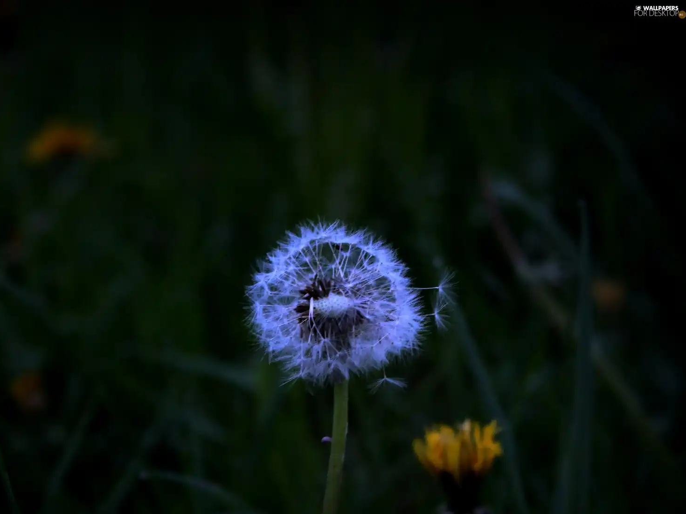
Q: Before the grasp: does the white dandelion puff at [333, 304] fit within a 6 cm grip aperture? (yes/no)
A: Yes.
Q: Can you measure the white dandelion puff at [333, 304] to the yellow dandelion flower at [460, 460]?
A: 5.2 cm.
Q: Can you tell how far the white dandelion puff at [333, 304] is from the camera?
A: 21.7 cm.
